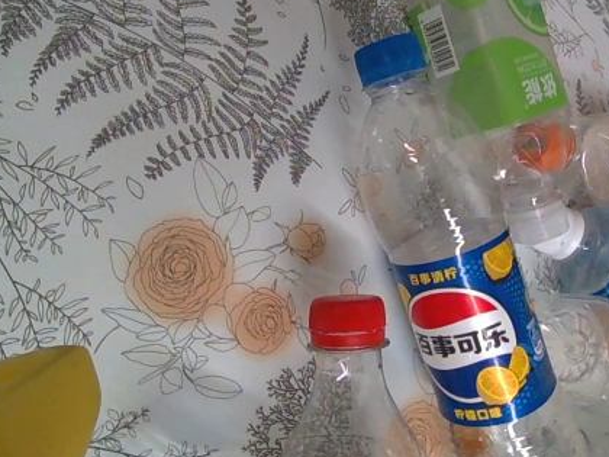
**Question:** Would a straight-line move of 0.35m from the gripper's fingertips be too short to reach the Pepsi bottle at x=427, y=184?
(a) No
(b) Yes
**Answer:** (a)

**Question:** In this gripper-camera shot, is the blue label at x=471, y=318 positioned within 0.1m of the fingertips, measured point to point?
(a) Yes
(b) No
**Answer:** (b)

